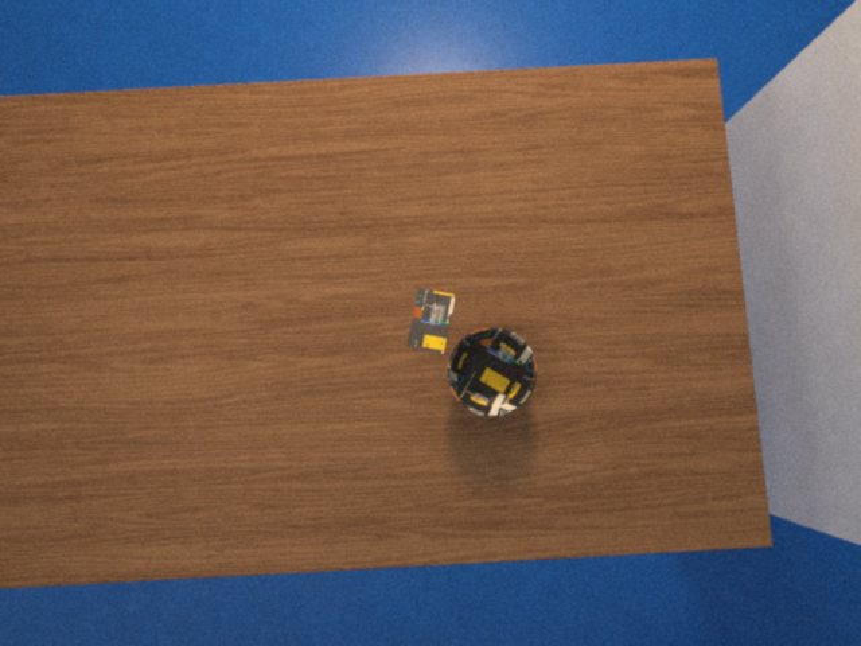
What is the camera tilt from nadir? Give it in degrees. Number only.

7

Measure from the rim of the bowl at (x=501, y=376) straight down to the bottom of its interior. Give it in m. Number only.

0.043

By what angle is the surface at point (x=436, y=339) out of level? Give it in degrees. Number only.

0

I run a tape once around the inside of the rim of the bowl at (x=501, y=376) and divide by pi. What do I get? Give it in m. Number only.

0.115

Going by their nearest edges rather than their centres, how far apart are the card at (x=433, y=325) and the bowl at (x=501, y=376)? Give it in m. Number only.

0.027

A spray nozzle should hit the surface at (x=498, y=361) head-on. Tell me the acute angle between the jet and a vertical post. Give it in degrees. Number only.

1

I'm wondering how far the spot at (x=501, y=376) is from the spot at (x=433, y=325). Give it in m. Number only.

0.120

